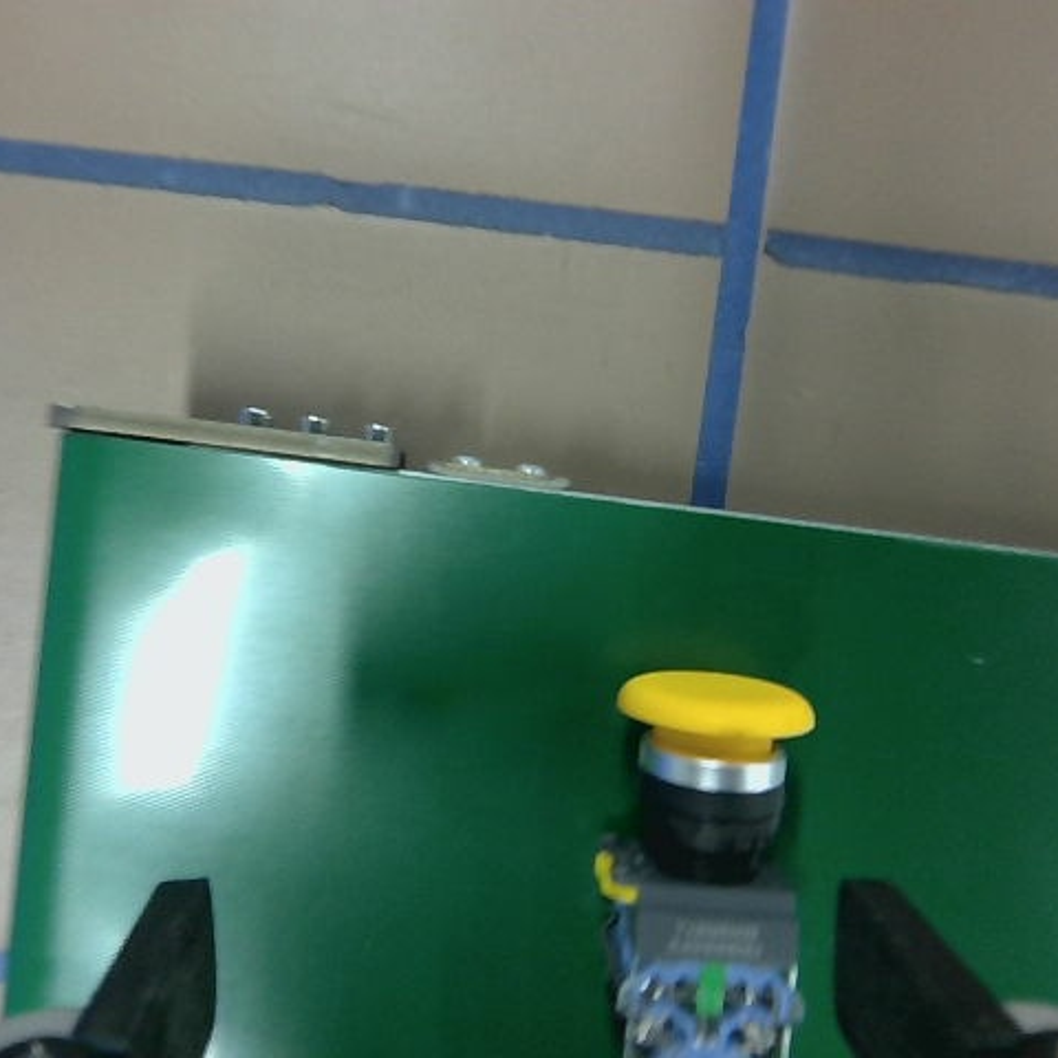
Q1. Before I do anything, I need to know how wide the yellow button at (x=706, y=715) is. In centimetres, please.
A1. Close to 1.9cm.

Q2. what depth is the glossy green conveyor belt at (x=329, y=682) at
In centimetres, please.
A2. 23.5cm or so.

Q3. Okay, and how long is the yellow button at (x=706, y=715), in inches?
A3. I'd guess 1.7in.

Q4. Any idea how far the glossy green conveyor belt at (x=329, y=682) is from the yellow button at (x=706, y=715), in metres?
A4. Approximately 0.085m.

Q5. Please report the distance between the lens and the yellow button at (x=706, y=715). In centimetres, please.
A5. It's roughly 22.7cm from the lens.

